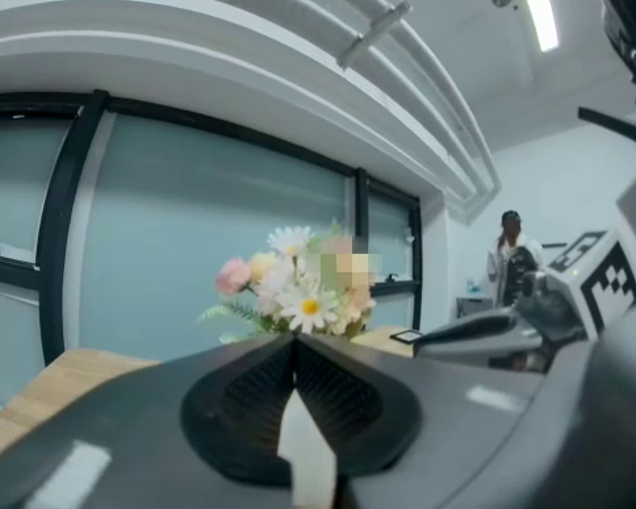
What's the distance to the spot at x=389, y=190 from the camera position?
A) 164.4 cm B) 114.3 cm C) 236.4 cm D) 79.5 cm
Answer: A
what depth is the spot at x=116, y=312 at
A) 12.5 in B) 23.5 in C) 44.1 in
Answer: B
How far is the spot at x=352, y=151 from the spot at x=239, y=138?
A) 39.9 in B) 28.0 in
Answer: B
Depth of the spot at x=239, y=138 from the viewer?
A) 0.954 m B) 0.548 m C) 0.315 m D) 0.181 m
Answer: A
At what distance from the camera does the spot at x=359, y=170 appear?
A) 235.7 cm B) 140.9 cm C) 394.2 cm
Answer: B
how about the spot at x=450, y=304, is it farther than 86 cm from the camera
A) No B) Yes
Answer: B
